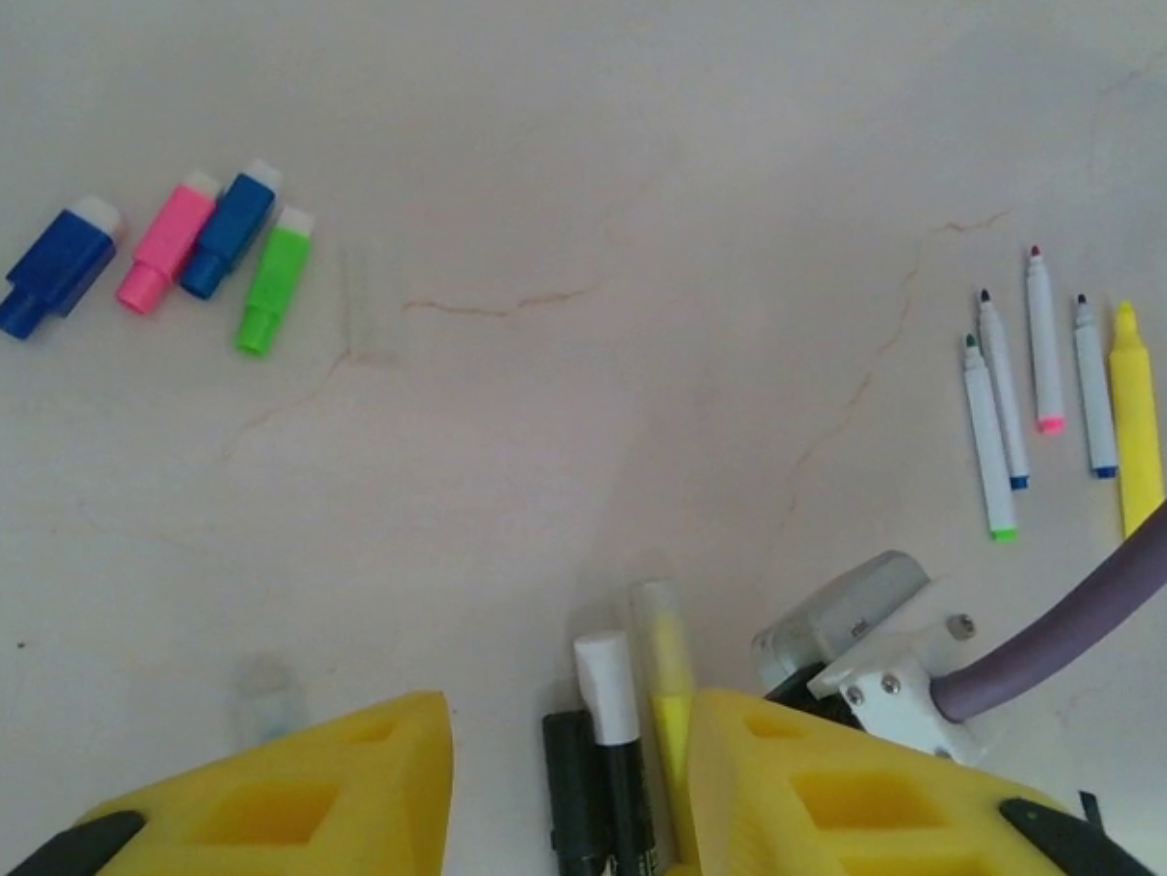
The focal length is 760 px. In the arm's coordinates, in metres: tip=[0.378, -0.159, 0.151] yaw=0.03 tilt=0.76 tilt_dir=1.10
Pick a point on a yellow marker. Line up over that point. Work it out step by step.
Yellow marker: at (1127, 360)
Spot straight below the gripper: (373, 662)
Offset right in the image ≈ 0.341 m
Offset up in the image ≈ 0.125 m
Image right, in the arm's axes = (cos(yaw), sin(yaw)) = (cos(0.03), sin(0.03)) = (1.000, 0.030)
Image up, in the arm's axes = (-sin(yaw), cos(yaw)) = (-0.030, 1.000)
Move = offset right × image right + offset up × image up = 0.341 × (1.000, 0.030) + 0.125 × (-0.030, 1.000) = (0.337, 0.135) m
Target = tip + move = (0.378, -0.159) + (0.337, 0.135) = (0.715, -0.024) m
Length of the move = √(0.337² + 0.135²) = 0.363 m
Lined up before the move (within 0.02 m)? 0.363 ≥ 0.02, so no
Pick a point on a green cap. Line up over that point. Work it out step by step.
Green cap: at (284, 255)
Spot straight below the gripper: (373, 662)
Offset right in the image ≈ -0.032 m
Offset up in the image ≈ 0.110 m
Image right, in the arm's axes = (cos(yaw), sin(yaw)) = (cos(0.03), sin(0.03)) = (1.000, 0.030)
Image up, in the arm's axes = (-sin(yaw), cos(yaw)) = (-0.030, 1.000)
Move = offset right × image right + offset up × image up = -0.032 × (1.000, 0.030) + 0.110 × (-0.030, 1.000) = (-0.035, 0.109) m
Target = tip + move = (0.378, -0.159) + (-0.035, 0.109) = (0.343, -0.050) m
Length of the move = √((-0.035)² + 0.109²) = 0.114 m
Lined up before the move (within 0.02 m)? 0.114 ≥ 0.02, so no
